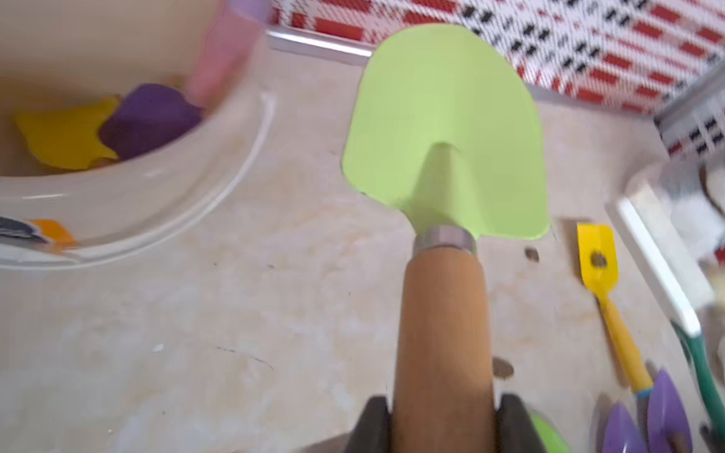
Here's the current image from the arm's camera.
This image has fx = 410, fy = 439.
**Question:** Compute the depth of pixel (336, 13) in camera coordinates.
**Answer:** 553 millimetres.

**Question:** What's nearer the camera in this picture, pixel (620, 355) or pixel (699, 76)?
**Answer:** Pixel (620, 355).

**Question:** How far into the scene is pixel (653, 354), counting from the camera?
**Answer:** 497 millimetres.

